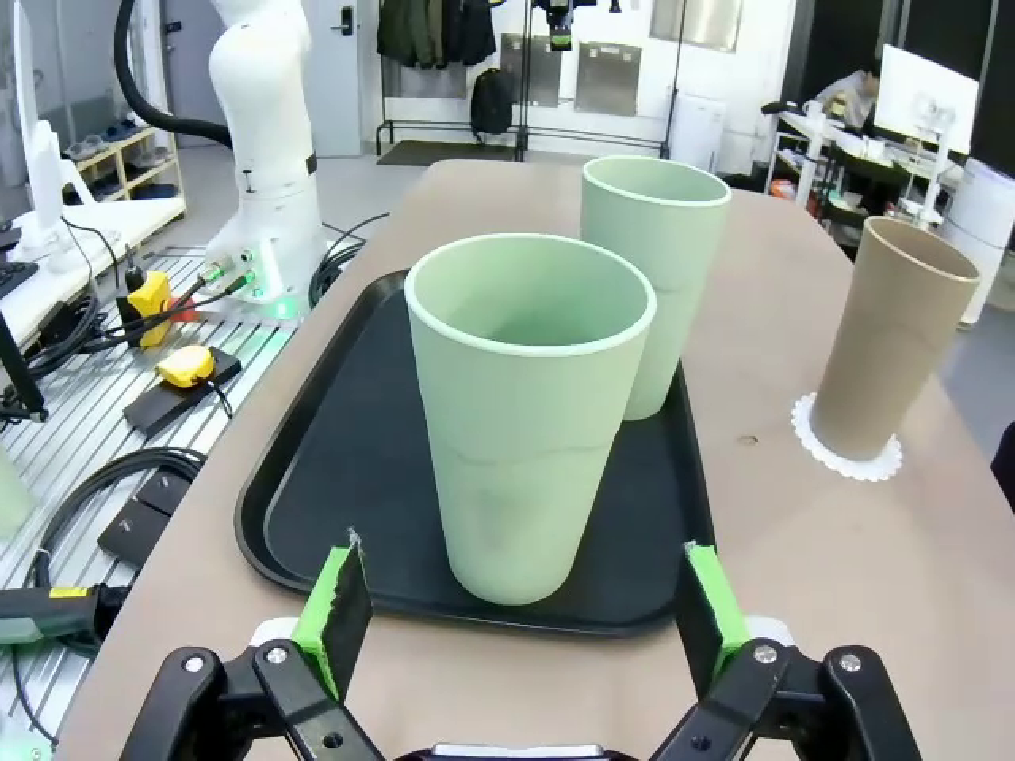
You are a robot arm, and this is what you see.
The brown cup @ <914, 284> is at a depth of 265 mm.
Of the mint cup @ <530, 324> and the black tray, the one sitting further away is the black tray.
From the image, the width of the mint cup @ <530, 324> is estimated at 71 mm.
